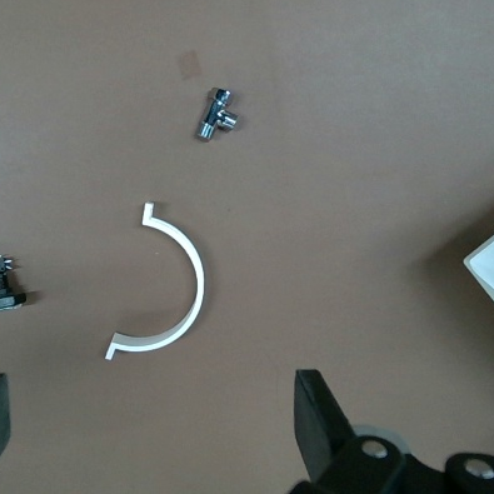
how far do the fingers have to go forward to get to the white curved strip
39.4 cm
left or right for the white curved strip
Left
